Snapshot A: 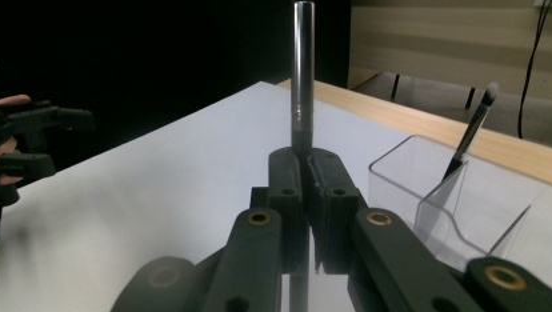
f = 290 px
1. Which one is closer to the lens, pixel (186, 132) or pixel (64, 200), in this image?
pixel (64, 200)
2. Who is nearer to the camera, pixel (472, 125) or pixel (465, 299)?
pixel (465, 299)
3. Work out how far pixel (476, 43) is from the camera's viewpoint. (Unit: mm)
1208 mm
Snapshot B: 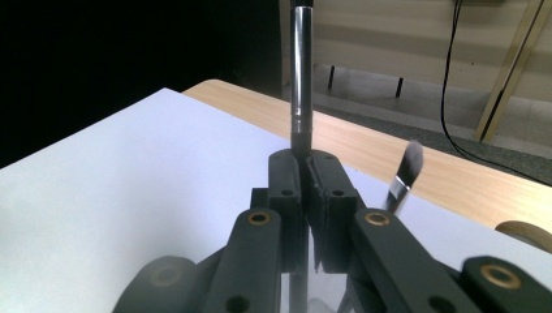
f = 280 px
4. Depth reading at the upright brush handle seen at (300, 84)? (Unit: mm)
108 mm
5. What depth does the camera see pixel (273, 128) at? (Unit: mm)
415 mm
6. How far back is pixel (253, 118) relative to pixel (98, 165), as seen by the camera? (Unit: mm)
80 mm
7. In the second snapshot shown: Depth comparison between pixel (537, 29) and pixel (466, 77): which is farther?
pixel (466, 77)
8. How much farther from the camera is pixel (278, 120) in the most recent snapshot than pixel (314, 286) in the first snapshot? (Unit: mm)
179 mm
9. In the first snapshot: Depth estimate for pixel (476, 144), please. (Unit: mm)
392 mm
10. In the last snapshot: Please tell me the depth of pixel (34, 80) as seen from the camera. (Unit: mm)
601 mm
